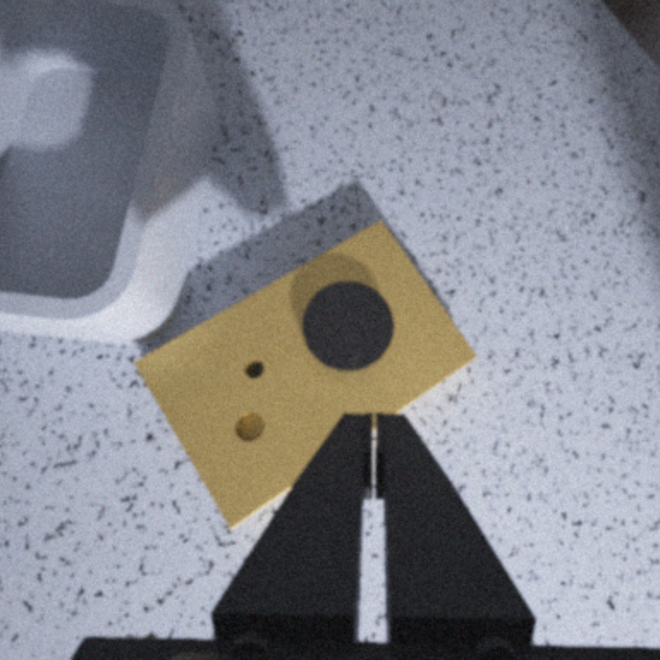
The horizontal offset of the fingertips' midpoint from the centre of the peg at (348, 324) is 5 cm.
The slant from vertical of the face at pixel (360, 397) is 90°.
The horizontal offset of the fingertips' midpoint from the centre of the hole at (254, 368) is 5 cm.
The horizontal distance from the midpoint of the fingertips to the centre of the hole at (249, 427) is 5 cm.
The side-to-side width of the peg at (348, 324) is 4 cm.
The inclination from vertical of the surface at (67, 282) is 90°.
